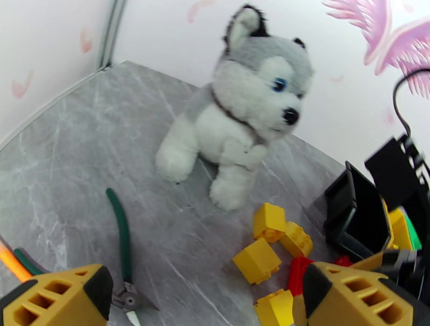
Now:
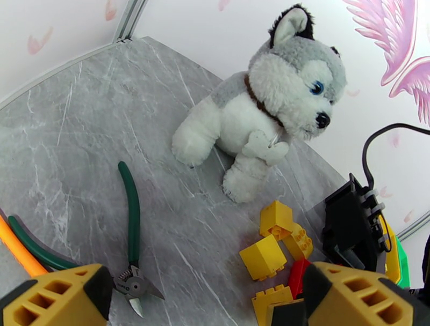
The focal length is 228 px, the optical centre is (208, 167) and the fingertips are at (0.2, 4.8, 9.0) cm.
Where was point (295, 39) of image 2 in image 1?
[249, 41]
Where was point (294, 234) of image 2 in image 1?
[290, 233]
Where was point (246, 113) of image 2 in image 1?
[218, 123]
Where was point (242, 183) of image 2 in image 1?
[227, 191]
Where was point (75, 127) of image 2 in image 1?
[64, 162]
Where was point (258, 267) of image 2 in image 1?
[252, 271]
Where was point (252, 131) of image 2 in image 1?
[226, 139]
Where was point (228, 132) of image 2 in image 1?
[205, 144]
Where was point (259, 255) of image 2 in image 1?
[250, 260]
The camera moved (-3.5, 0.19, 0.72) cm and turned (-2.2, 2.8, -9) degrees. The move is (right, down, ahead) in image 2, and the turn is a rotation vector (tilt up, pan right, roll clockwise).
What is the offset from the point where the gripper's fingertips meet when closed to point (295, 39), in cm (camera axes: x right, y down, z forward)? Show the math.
In image 1: (249, 41)
Lens distortion: too large to triangulate
Estimated depth ≈ 17.5 cm
Right of the camera ≈ 8.3 cm
Down from the camera ≈ -12.1 cm
Offset = (right, down, depth) - fingertips = (8.3, -12.1, 17.5) - (0.2, 4.8, 9.0) = (8.1, -16.9, 8.5) cm
Would closing now pinch that exact spot? no
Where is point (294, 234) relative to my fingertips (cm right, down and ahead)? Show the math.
In image 1: (290, 233)
Lens distortion: too large to triangulate
Estimated depth ≈ 28.4 cm
Right of the camera ≈ 11.9 cm
Down from the camera ≈ 9.2 cm
Offset = (right, down, depth) - fingertips = (11.9, 9.2, 28.4) - (0.2, 4.8, 9.0) = (11.7, 4.4, 19.4) cm
Would closing now pinch that exact spot? no
